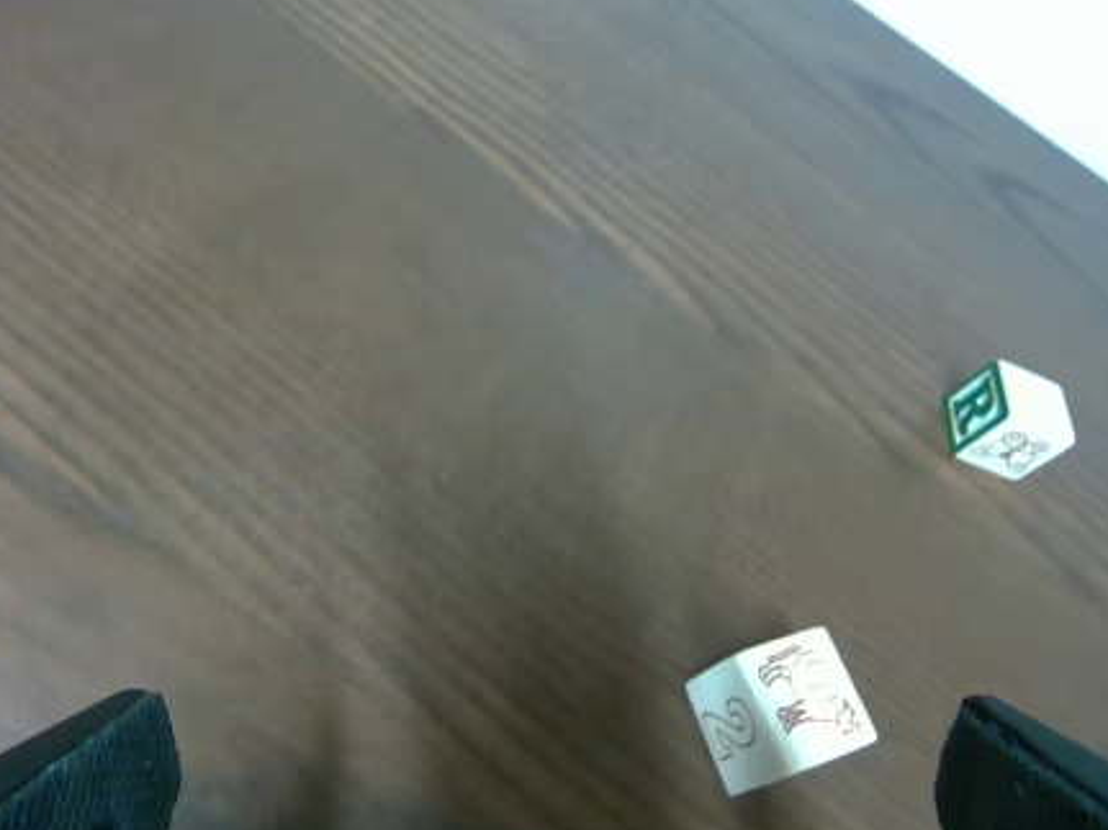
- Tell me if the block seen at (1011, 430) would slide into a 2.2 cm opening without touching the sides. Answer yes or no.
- no
